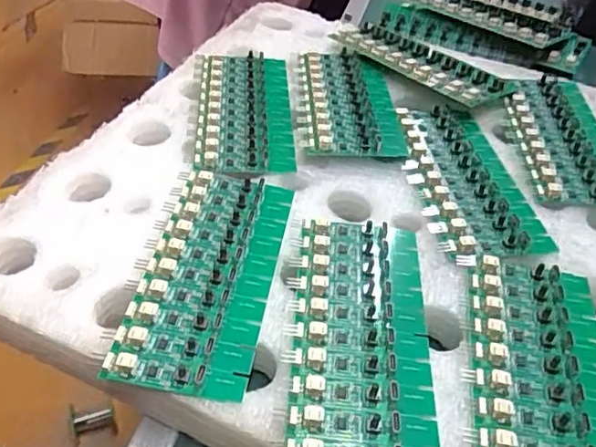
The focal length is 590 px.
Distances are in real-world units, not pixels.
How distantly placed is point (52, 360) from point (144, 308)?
54 mm

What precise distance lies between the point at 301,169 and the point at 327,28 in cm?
18.5

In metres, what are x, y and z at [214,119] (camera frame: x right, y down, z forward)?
(-0.054, -0.068, 0.384)

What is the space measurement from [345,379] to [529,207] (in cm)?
16.5

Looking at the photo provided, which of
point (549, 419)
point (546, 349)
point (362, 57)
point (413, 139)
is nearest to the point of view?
point (549, 419)

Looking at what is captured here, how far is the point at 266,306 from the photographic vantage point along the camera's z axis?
285 millimetres

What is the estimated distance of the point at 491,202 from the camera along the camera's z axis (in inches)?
13.53

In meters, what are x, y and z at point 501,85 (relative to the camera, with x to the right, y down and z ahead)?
(0.146, -0.099, 0.426)

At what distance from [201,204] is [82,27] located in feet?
4.24

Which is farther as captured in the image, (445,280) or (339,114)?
(339,114)

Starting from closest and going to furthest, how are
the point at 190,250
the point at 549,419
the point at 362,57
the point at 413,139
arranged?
the point at 549,419, the point at 190,250, the point at 413,139, the point at 362,57

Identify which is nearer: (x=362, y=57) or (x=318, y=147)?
(x=318, y=147)

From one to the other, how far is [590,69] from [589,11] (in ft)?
0.39

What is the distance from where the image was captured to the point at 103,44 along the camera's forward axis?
1.42 m

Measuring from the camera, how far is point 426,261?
31.4cm

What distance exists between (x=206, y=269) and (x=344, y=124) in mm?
147

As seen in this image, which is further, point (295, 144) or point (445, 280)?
point (295, 144)

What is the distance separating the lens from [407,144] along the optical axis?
14.98 inches

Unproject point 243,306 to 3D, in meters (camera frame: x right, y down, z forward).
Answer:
(-0.026, 0.040, 0.283)

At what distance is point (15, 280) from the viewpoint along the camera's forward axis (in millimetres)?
290

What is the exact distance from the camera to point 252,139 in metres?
0.37

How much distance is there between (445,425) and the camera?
24.8cm

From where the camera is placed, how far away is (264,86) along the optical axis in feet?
1.39
